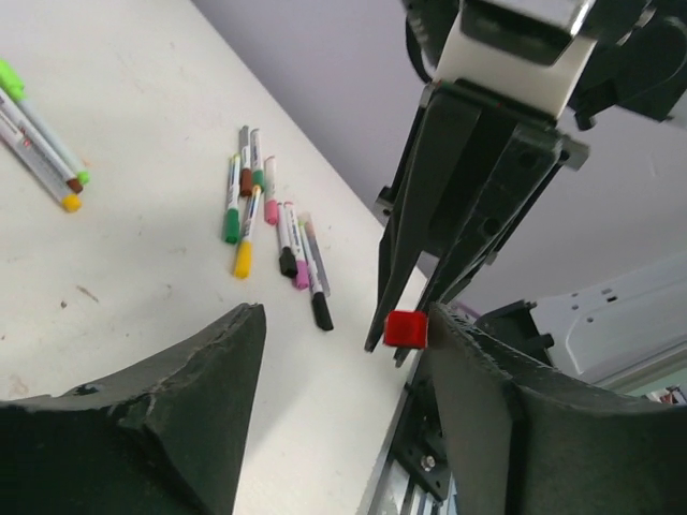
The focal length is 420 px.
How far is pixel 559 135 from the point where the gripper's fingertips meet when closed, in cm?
11.8

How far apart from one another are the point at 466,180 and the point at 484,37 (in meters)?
0.061

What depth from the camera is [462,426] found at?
10.5cm

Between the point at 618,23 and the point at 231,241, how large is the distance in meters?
0.318

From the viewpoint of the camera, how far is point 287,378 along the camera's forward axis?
33.4 cm

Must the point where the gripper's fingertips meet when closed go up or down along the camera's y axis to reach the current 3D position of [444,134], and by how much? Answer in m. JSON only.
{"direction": "up", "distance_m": 0.074}

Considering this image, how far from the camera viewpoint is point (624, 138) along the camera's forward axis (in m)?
0.574

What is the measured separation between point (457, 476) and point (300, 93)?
2.291ft

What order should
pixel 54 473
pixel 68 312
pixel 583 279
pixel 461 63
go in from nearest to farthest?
pixel 54 473 < pixel 461 63 < pixel 68 312 < pixel 583 279

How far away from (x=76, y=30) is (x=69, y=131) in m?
0.160

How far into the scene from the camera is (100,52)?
0.416 meters

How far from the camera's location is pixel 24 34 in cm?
35.1

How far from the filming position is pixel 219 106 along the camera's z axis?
0.530m

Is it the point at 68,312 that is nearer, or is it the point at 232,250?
the point at 68,312

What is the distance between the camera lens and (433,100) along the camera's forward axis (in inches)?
7.08

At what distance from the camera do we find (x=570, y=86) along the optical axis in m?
0.173

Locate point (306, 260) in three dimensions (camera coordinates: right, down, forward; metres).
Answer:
(-0.040, -0.002, 0.448)

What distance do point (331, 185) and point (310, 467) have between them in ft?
1.405

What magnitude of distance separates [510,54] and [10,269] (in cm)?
27.4

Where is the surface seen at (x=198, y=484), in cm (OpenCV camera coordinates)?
(-3.1, 4.7, 8.8)

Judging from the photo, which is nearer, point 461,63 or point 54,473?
point 54,473

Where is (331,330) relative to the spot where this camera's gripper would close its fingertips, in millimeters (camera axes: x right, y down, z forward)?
(-13, 50, 265)

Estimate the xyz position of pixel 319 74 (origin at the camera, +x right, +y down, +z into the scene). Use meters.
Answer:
(-0.041, -0.308, 0.690)

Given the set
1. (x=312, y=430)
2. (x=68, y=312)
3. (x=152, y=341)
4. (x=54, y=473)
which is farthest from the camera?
(x=312, y=430)

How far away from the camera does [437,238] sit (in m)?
0.209

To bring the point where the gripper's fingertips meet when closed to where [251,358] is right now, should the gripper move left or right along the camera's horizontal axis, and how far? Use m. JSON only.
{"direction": "left", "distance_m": 0.029}

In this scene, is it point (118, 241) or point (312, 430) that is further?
point (312, 430)
